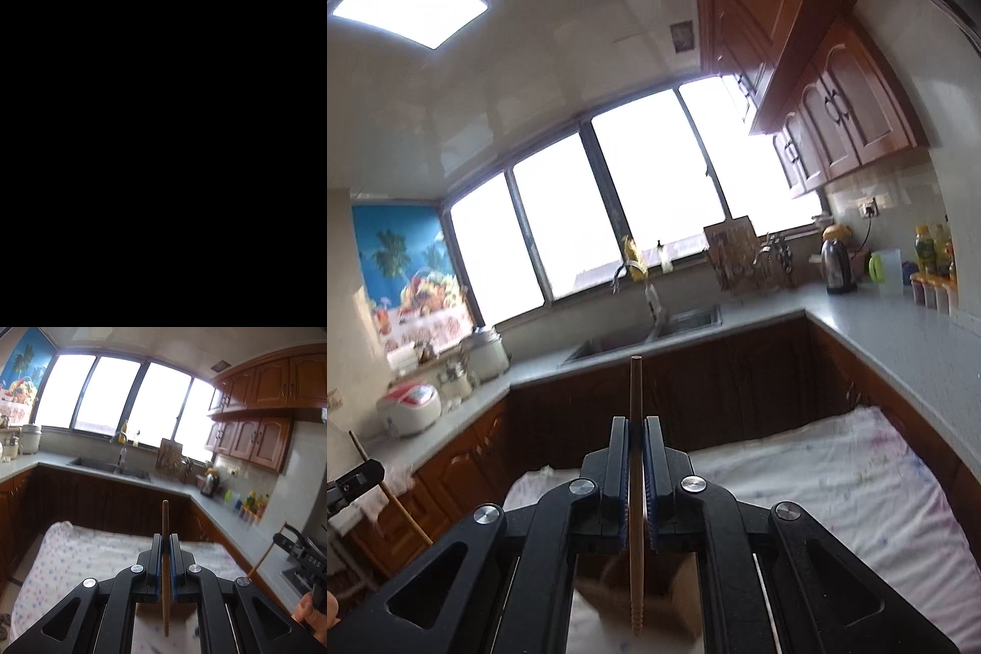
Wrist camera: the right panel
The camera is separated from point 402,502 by 65.8 cm.
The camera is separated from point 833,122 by 76.7 cm.
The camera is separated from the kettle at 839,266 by 110.2 cm.
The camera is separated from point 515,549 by 5.4 cm.
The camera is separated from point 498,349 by 173.9 cm.
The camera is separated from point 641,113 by 169.9 cm.
